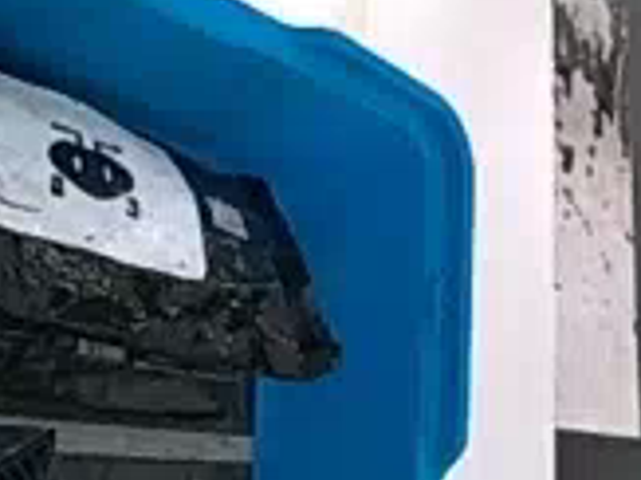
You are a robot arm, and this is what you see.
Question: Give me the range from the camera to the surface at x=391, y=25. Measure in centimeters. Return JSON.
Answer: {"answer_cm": 40.3}

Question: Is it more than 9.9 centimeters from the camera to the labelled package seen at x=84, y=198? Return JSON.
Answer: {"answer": true}

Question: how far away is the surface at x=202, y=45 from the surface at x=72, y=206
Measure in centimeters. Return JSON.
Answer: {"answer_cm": 6.0}

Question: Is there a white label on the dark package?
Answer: Yes, the dark package has a white label on it.

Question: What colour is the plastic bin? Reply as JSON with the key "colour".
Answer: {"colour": "blue"}

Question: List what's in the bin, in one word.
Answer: Packages

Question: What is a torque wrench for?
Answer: A torque wrench tightens bolts or nuts to a set torque.

